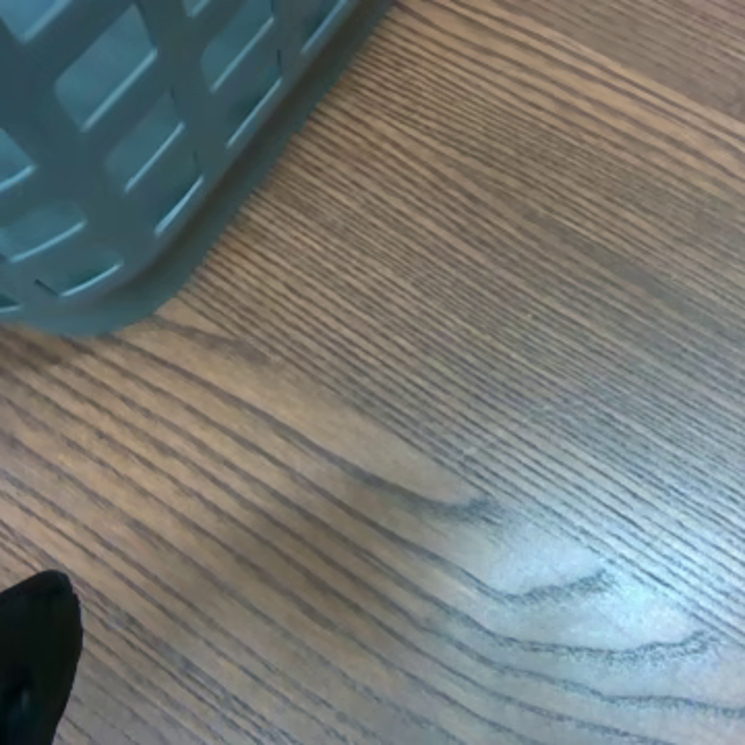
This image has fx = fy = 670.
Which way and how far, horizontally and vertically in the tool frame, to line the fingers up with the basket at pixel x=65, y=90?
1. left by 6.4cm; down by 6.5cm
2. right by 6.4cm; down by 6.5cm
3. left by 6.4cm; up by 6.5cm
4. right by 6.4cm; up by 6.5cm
3.
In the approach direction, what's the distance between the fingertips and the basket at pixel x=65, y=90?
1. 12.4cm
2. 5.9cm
2.
